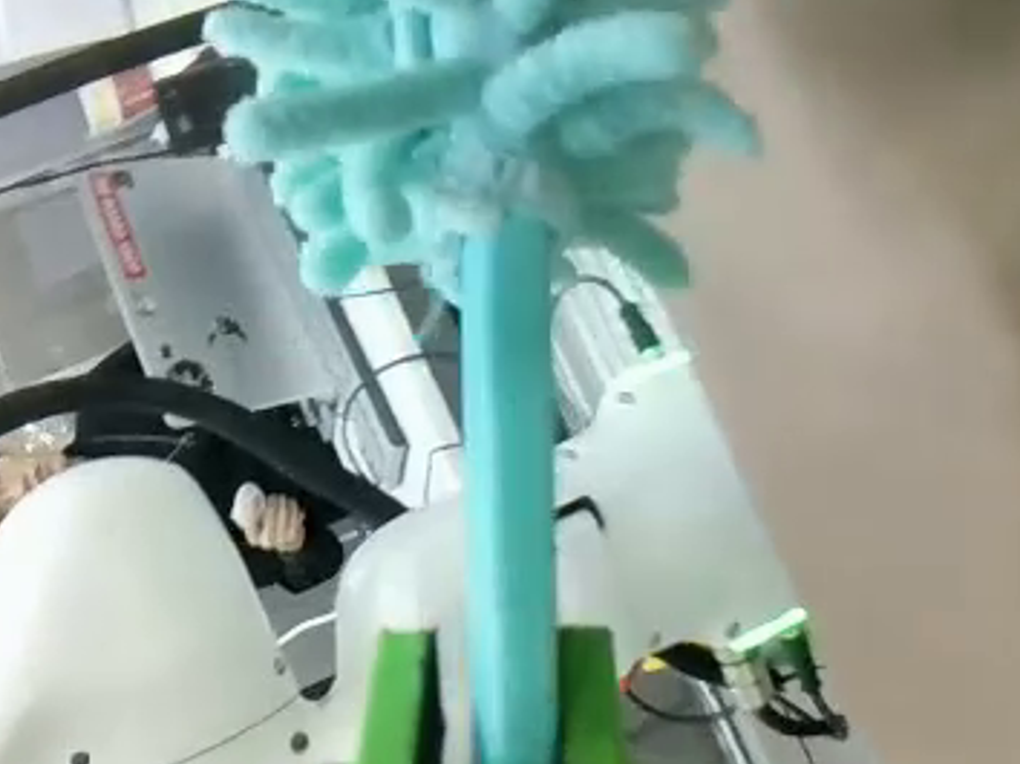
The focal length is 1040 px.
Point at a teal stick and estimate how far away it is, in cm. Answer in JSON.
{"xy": [502, 456], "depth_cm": 11.5}
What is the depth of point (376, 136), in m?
0.11
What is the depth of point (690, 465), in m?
0.45
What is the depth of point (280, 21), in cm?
11.6
